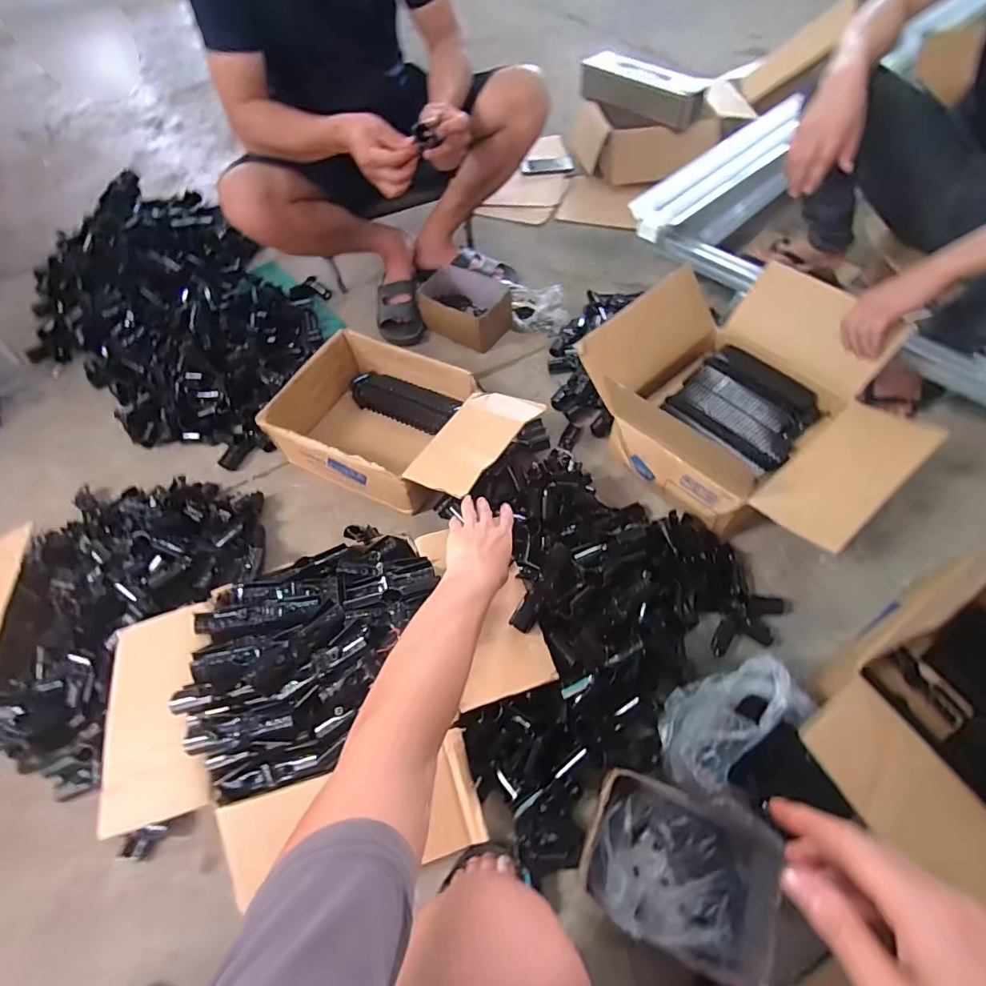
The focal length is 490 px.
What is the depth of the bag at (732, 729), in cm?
65.5
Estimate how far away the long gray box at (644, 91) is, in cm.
142.4
